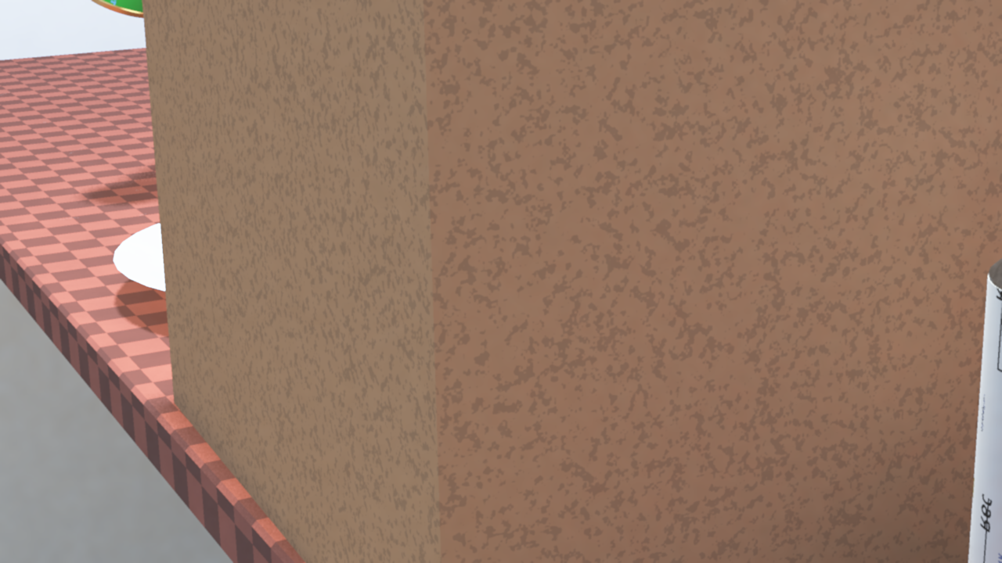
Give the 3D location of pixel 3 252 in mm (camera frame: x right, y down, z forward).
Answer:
(-301, -17, 1001)

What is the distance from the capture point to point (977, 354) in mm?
521

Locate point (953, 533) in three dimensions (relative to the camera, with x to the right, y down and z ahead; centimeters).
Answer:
(14.7, 8.2, 53.6)

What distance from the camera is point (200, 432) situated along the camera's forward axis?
2.272ft

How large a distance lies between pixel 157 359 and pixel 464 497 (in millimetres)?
369

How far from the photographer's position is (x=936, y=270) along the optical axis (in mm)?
504

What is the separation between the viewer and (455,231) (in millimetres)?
430

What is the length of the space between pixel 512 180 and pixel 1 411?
4.850 ft

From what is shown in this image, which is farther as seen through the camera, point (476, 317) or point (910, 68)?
point (910, 68)

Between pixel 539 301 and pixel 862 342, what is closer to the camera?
pixel 539 301

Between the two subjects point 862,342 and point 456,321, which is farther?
point 862,342

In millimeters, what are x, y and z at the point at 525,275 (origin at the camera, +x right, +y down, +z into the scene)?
(7, -2, 443)

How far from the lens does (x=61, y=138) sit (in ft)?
4.275

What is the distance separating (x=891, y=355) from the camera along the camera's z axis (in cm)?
50.5

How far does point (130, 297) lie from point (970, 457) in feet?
1.639

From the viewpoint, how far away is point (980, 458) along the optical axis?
451 millimetres

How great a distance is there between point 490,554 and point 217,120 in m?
0.218

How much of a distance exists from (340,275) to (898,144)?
0.558 ft

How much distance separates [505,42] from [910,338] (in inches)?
6.68

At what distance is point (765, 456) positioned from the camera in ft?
1.620

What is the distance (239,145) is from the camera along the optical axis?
0.577 m
